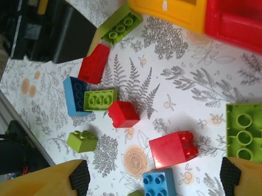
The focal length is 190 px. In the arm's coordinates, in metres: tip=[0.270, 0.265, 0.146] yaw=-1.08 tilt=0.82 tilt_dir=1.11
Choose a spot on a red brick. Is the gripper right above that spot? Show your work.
Red brick: at (172, 149)
Going straight down, the gripper lands at: (217, 148)
Offset right in the picture ≈ -0.038 m
Offset up in the picture ≈ 0.001 m
Picture right, in the arm's axes = (cos(yaw), sin(yaw)) = (cos(-1.08), sin(-1.08)) = (0.471, -0.882)
Picture up, in the arm's axes = (-sin(yaw), cos(yaw)) = (0.882, 0.471)
Move = offset right · picture right + offset up · picture up = -0.038 · (0.471, -0.882) + 0.001 · (0.882, 0.471) = (-0.017, 0.034) m
Goal = tip + move = (0.270, 0.265) + (-0.017, 0.034) = (0.253, 0.299) m
Length of the move = √((-0.017)² + 0.034²) = 0.038 m
Lined up (within 0.02 m)? 0.038 ≥ 0.02, so no
